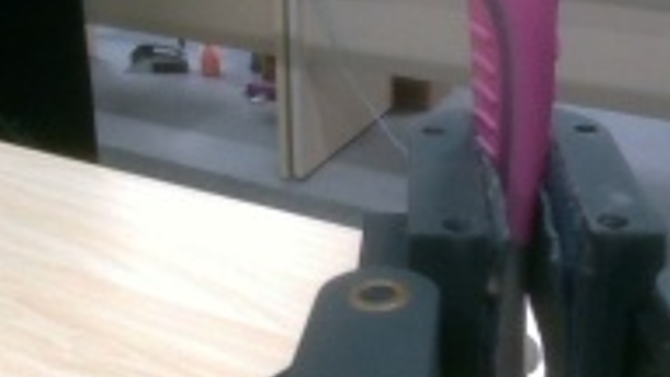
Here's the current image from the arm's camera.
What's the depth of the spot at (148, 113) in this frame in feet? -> Maybe 7.7 feet.
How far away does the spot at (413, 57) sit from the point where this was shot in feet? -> 5.5 feet.
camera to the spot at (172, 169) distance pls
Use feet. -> Close to 6.6 feet.
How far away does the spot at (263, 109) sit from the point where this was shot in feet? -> 7.7 feet, roughly.
